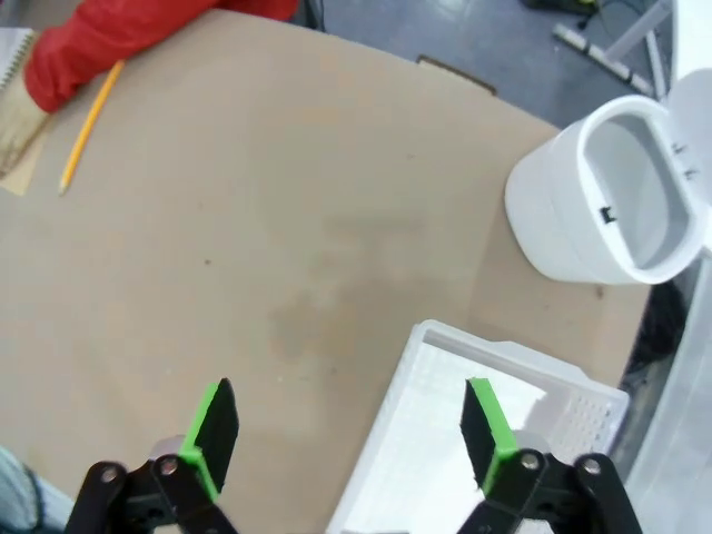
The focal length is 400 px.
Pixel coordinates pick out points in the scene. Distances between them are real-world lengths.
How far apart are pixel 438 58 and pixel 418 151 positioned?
43.78 inches

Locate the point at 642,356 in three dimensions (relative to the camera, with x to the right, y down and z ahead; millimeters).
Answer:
(1033, 291, 1179)

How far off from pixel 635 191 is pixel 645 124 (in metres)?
0.088

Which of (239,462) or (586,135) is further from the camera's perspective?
(239,462)

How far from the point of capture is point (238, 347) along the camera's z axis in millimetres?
357

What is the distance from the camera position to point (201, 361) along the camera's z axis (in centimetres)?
35.6

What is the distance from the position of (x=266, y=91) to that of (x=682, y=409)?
1.583m

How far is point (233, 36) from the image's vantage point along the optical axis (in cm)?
35.3

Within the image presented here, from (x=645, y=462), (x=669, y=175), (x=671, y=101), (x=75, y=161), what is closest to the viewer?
(x=671, y=101)

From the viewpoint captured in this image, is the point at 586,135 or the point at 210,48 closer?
the point at 586,135

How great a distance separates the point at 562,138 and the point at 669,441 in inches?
56.26

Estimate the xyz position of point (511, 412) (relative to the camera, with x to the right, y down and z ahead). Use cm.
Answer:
(15.2, 13.4, 36.2)

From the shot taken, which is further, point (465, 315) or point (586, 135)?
point (465, 315)

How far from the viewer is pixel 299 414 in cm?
35.9

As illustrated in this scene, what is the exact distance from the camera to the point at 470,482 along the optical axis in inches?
14.25

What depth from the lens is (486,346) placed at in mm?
290

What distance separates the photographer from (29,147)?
0.346 metres

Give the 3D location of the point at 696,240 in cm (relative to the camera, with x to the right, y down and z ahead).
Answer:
(26.5, -2.7, 23.3)

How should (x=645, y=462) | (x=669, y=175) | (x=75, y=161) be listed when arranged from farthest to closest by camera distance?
(x=645, y=462), (x=75, y=161), (x=669, y=175)

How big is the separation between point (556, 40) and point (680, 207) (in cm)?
143.2

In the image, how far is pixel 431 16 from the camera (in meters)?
1.238

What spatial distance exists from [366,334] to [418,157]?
0.169m

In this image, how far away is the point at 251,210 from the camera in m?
0.356
